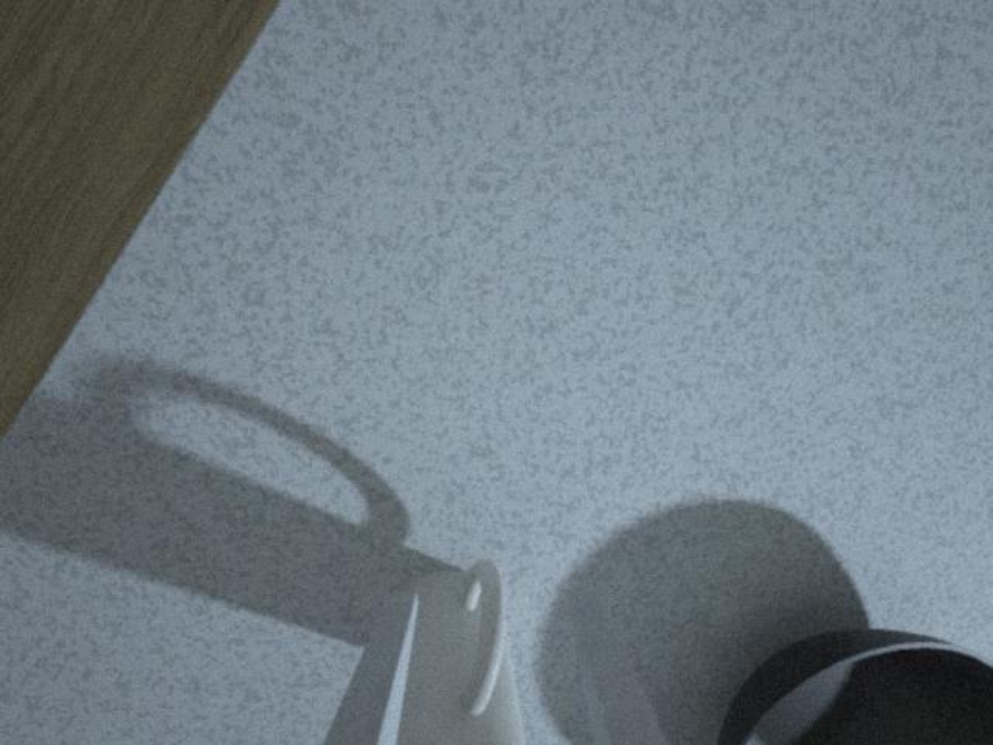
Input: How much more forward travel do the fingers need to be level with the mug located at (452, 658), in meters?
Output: 0.066 metres
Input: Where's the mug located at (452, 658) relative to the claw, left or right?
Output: left
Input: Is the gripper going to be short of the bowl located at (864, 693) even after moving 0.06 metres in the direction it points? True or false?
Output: true
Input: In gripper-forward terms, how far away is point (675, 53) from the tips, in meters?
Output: 0.153 metres
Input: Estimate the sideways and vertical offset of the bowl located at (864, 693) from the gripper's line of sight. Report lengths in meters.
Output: right: 0.242 metres, down: 0.211 metres
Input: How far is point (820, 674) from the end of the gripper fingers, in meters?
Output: 0.226 metres
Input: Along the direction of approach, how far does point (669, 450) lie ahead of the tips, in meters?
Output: 0.139 metres
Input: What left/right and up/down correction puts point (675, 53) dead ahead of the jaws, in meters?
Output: right: 0.082 metres, up: 0.150 metres
